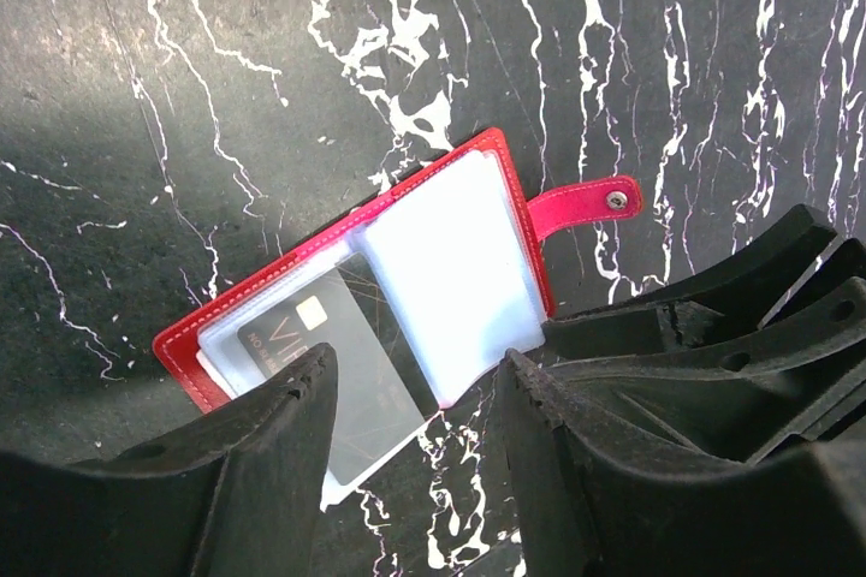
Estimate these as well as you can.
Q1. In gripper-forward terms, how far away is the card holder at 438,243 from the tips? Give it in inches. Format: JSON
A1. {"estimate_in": 2.7}

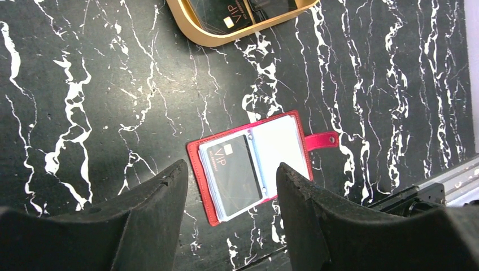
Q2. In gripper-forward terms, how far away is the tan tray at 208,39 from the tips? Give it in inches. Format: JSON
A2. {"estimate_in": 6.2}

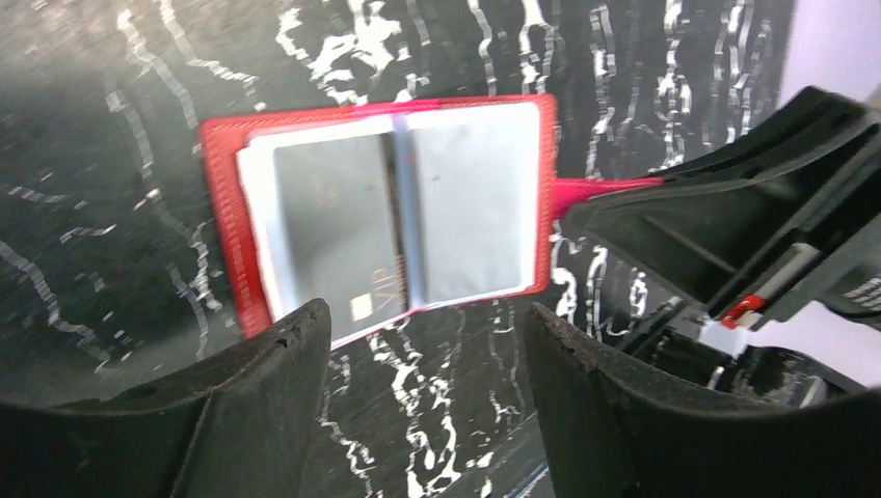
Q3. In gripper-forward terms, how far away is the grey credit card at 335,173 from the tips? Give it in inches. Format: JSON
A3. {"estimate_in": 2.3}

